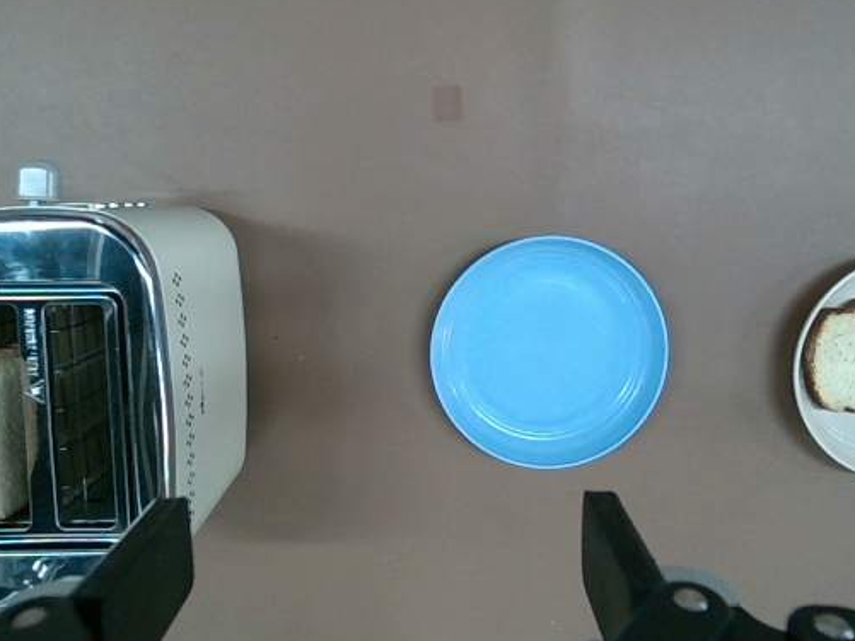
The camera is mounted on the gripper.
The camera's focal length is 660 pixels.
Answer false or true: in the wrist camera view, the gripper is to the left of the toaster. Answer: false
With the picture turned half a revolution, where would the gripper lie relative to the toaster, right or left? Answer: left
